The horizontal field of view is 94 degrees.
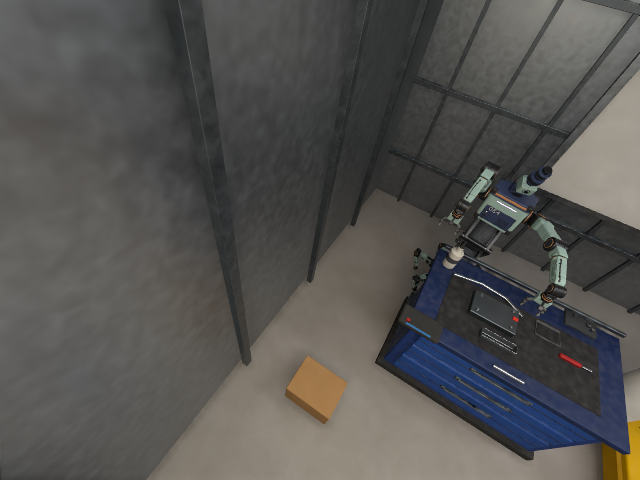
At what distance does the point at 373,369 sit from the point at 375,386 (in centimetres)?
13.2

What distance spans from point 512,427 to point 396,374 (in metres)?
0.822

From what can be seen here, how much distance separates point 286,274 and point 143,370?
1241 millimetres

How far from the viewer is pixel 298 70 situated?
1.174 metres

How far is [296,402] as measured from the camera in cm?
221.8

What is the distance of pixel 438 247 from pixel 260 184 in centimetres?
244.5

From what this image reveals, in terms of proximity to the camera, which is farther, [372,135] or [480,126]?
[480,126]

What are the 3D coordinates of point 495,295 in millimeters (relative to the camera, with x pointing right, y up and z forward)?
(1254, -396, 2128)

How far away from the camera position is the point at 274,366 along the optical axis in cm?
241.8

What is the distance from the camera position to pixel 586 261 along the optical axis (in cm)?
318.5

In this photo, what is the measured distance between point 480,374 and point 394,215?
7.270 feet

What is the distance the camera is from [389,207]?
3820 mm

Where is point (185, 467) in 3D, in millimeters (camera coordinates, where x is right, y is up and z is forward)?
(-880, -1489, 1950)

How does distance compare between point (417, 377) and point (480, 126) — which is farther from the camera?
point (480, 126)

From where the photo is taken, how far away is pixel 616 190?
255.0cm

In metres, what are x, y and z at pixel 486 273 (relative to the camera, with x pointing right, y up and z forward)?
(1.256, -0.253, 2.247)

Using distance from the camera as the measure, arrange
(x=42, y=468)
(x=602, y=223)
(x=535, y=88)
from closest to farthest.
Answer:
(x=42, y=468) < (x=535, y=88) < (x=602, y=223)

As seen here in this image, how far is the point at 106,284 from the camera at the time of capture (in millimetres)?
865

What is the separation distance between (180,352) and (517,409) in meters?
2.044

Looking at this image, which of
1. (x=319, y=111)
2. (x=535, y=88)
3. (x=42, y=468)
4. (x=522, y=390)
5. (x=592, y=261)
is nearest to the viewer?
(x=42, y=468)

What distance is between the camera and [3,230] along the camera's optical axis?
0.583m

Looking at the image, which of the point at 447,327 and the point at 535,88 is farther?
the point at 535,88

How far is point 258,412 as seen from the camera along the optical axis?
2200 mm
